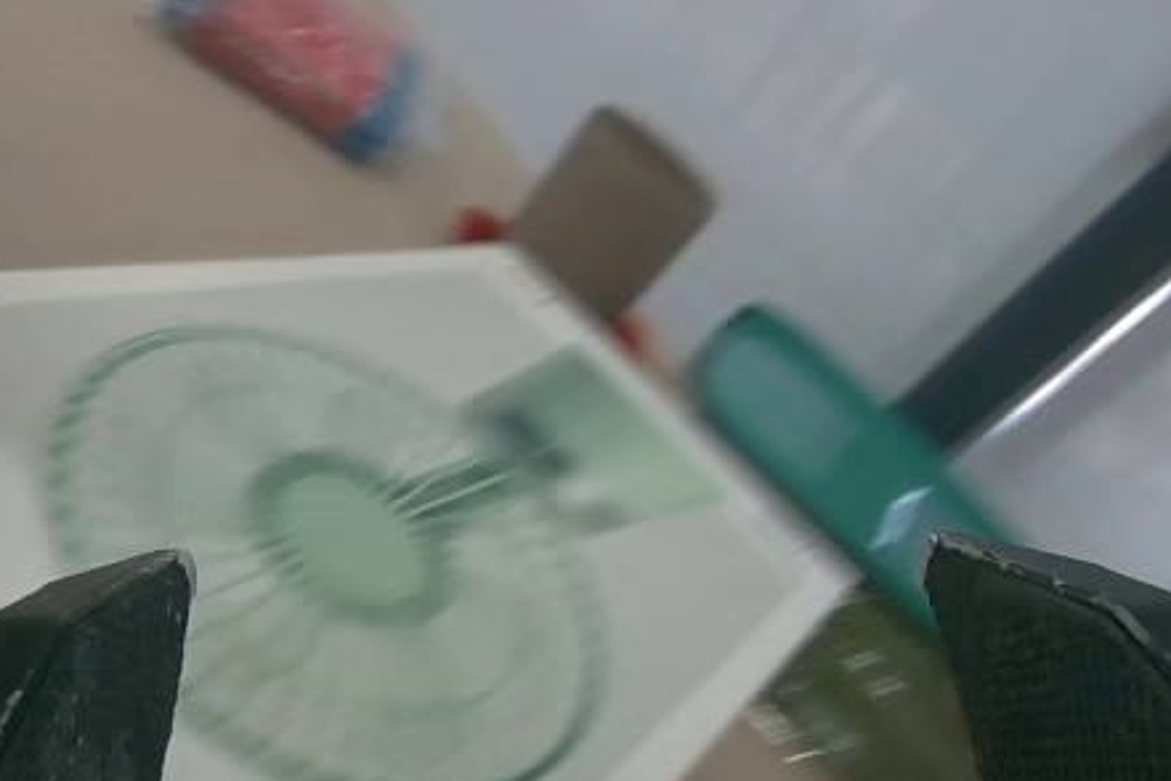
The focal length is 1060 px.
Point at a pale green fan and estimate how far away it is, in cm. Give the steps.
Position in the image: (399, 617)
Opposite edges: (57, 420), (591, 717)
Apparent size = sqrt((591 - 57)^2 + (717 - 420)^2) = 611 px
True size: about 11.3 cm
Distance = focal length * true size / apparent size = 1060 * 11.3 / 611 = 19.6 cm
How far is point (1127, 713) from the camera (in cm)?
7.0
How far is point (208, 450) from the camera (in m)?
0.20
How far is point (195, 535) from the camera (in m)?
0.18
